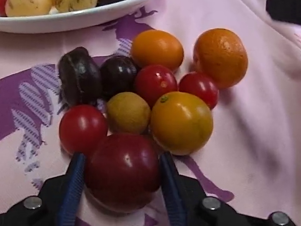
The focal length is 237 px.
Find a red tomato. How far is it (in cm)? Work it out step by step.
Pixel: (82, 129)
Opposite edges: (65, 150), (97, 109)
Span in pixels = √((97 − 65)² + (150 − 109)²) = 52 px
Actual span ≈ 2.9 cm
Distance from the camera = focal length × actual span / span in pixels = 237 × 2.9 / 52 = 13.2 cm
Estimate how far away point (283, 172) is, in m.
0.14
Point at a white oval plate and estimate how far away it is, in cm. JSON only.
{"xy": [63, 22], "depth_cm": 17.5}
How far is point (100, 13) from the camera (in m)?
0.18
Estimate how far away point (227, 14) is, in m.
0.26
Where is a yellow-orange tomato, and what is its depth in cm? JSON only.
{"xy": [181, 122], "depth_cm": 12.2}
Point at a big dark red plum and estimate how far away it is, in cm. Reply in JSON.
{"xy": [122, 172], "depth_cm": 10.1}
